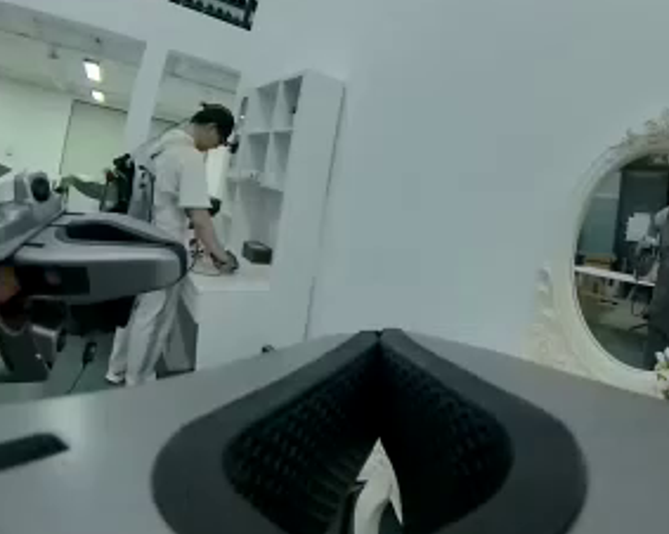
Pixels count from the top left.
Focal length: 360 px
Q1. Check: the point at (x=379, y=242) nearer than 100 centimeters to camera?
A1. No.

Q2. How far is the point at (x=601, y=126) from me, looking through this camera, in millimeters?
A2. ~743 millimeters.

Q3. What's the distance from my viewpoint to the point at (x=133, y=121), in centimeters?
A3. ~297.5 centimeters.

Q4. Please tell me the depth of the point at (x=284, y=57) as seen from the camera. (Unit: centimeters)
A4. ~237.3 centimeters.

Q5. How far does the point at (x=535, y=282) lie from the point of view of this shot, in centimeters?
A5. ~96.1 centimeters.

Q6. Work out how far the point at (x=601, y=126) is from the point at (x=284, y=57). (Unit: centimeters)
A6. ~231.4 centimeters.

